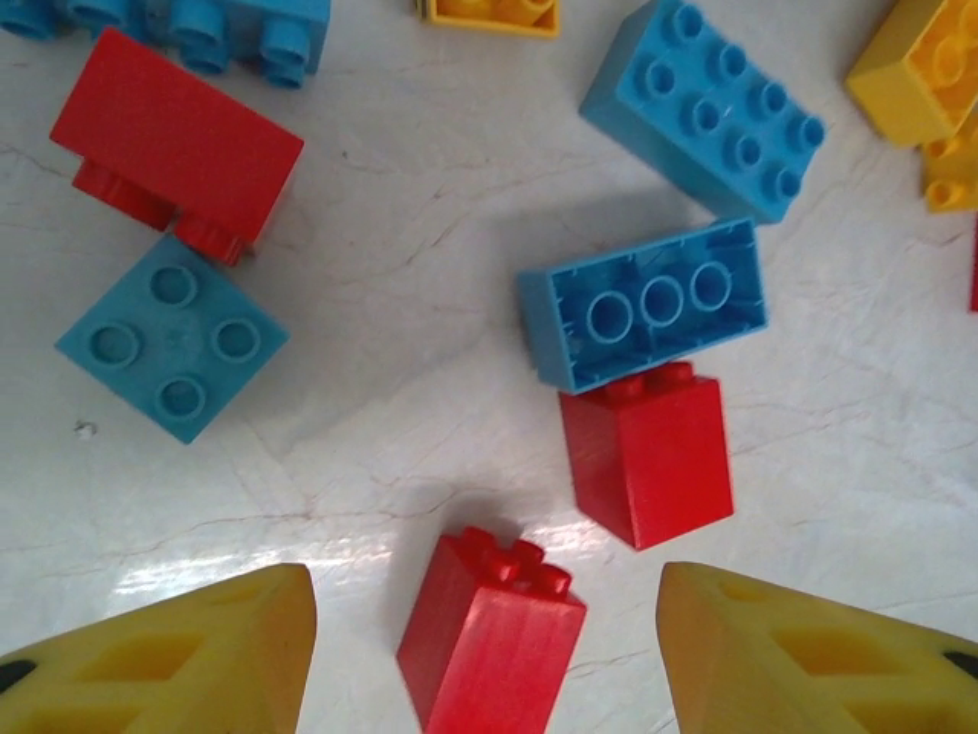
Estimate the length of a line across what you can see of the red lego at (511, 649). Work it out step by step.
True size ~ 4.3 cm
Opposite edges: (412, 614), (566, 669)
Size in the image = sqrt((566 - 412)**2 + (669 - 614)**2) = 164 px
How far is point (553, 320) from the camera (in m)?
0.15
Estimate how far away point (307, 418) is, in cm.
15.1
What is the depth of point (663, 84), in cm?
15.1
